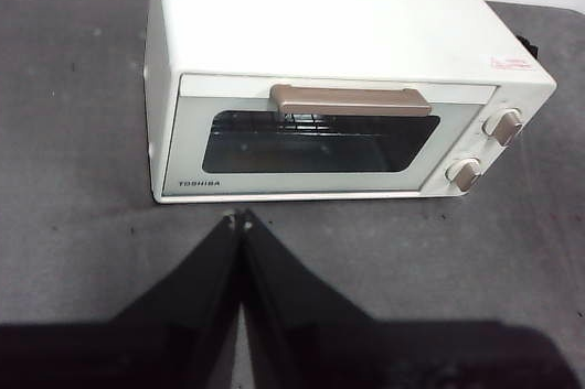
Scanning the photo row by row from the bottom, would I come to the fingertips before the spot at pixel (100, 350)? no
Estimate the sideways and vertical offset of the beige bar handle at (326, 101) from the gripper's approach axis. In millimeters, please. right 66 mm, then down 48 mm
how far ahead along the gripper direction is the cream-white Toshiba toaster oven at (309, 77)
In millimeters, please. about 282 mm
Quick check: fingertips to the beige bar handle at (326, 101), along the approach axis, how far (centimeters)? about 26.5 cm
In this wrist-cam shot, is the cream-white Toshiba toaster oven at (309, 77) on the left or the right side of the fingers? right
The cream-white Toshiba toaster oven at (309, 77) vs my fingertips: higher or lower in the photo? higher
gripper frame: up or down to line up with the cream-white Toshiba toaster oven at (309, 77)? down
